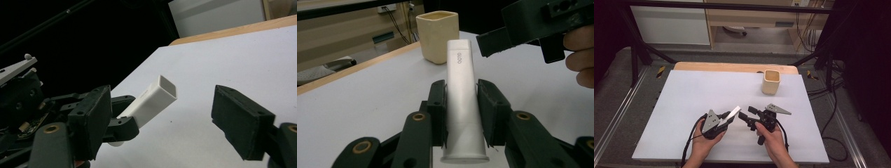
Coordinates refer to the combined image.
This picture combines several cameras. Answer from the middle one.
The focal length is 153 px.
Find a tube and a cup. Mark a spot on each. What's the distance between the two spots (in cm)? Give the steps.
Tube: pixel (459, 70), depth ≈ 9.6 cm
Cup: pixel (437, 36), depth ≈ 33.4 cm
Gap in the image plane ≈ 10.1 cm
Depth gap = 33.4 - 9.6 = 23.8 cm
Straight-line distance = sqrt(gap in the image plane^2 + depth gap^2) = sqrt(10.1^2 + 23.8^2) = 25.9 cm
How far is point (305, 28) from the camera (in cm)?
104.1
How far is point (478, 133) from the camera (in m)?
0.077
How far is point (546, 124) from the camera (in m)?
0.215
